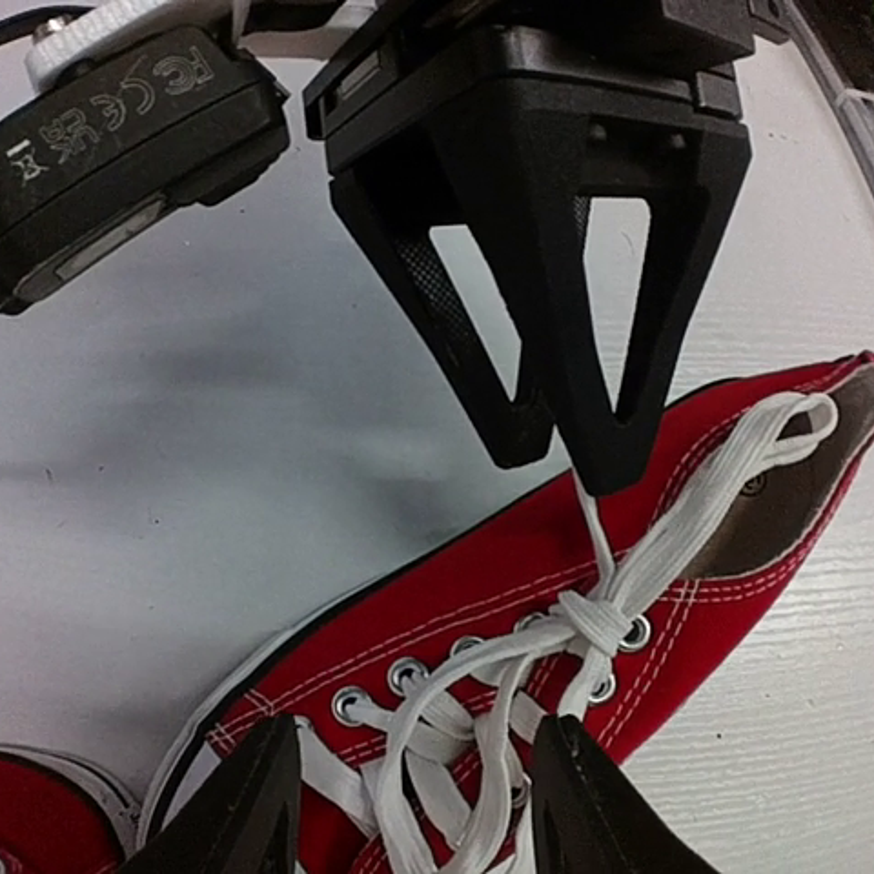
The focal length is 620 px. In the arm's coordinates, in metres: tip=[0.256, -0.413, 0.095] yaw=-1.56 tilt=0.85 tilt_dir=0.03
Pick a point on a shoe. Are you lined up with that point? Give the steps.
Shoe: pixel (581, 609)
Going straight down, the gripper lands at: (431, 722)
Error right in the image ≈ 0.031 m
Error up in the image ≈ 0.024 m
Image right, in the arm's axes = (cos(yaw), sin(yaw)) = (cos(-1.56), sin(-1.56)) = (0.011, -1.000)
Image up, in the arm's axes = (-sin(yaw), cos(yaw)) = (1.000, 0.011)
Move = error right * image right + error up * image up = 0.031 * (0.011, -1.000) + 0.024 * (1.000, 0.011) = (0.024, -0.031) m
Goal = tip + move = (0.256, -0.413) + (0.024, -0.031) = (0.280, -0.444) m
Distance to move = sqrt(0.024^2 + (-0.031)^2) = 0.039 m
Lined up (within 0.02 m)? 0.039 >= 0.02, so no
